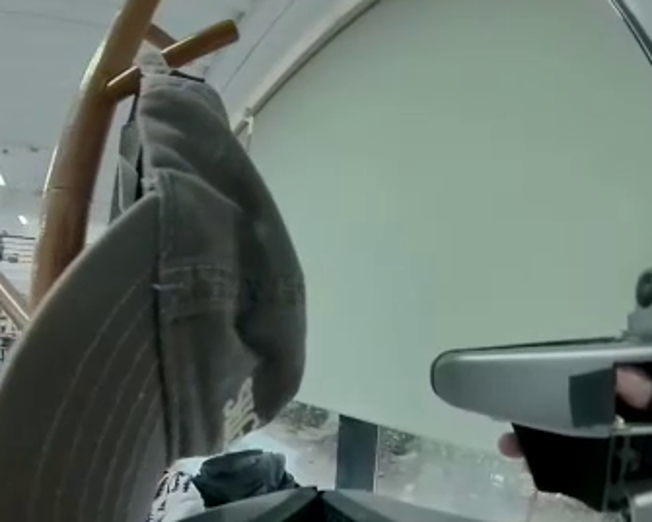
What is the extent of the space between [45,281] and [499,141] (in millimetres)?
811

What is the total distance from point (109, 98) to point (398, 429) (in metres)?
0.795

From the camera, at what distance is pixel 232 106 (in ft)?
5.957

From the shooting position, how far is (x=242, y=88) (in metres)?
1.701

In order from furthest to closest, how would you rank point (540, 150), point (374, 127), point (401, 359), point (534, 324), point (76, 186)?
point (374, 127)
point (401, 359)
point (540, 150)
point (534, 324)
point (76, 186)

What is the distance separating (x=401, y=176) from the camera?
845mm

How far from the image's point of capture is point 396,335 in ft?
2.423

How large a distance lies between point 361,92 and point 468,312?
0.875 metres

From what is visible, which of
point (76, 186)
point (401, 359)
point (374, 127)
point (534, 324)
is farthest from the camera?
point (374, 127)

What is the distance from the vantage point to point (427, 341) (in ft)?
2.184

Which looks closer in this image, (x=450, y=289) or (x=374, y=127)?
(x=450, y=289)

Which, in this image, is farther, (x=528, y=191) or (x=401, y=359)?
(x=401, y=359)

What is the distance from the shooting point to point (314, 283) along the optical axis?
1045 mm

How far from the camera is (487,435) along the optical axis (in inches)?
19.48

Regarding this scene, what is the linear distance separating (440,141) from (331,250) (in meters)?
0.466

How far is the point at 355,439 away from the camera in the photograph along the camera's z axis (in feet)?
2.723

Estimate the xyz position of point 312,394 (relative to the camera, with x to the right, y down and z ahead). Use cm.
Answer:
(-4.4, 45.0, 92.4)

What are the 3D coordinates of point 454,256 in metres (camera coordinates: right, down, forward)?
(0.297, -0.020, 0.670)

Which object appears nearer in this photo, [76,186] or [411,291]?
[76,186]

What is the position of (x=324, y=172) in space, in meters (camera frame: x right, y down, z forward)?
(-0.006, -0.335, 1.134)

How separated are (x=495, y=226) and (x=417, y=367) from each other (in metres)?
0.368

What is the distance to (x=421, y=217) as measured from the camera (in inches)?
30.16
